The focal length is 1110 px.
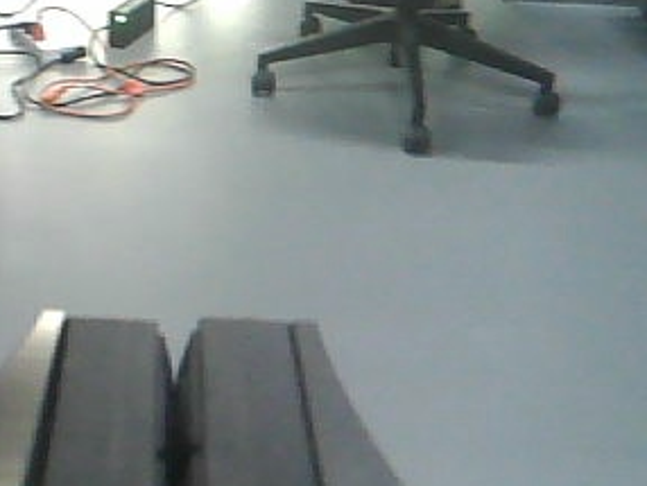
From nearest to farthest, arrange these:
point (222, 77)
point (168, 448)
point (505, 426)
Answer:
1. point (168, 448)
2. point (505, 426)
3. point (222, 77)

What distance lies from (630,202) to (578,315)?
407mm

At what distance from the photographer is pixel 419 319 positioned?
169.6 cm

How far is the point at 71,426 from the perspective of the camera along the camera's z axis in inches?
3.98

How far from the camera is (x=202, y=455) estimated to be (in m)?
0.10

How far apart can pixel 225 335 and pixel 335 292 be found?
161.6cm

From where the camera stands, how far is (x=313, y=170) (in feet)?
6.74

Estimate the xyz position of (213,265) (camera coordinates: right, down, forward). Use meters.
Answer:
(-0.171, 0.036, 1.746)

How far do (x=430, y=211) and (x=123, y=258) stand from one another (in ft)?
1.84

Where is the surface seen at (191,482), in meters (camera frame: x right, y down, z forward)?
(-0.011, 0.020, 0.096)

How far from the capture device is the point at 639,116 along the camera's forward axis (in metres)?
2.41

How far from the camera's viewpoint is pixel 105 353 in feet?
0.37

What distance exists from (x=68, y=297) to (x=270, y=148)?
0.61 m

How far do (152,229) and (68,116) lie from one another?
17.48 inches

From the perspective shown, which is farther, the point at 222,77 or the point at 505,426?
the point at 222,77

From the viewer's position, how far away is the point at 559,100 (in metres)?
2.39

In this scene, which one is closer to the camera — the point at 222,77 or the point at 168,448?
the point at 168,448

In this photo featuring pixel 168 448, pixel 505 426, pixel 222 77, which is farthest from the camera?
pixel 222 77

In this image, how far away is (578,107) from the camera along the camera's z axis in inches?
95.59

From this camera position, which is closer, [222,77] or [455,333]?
[455,333]

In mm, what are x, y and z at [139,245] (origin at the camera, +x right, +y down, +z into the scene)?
(-294, 5, 1770)

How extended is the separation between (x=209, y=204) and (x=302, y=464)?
71.52 inches

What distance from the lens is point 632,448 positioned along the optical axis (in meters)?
1.52
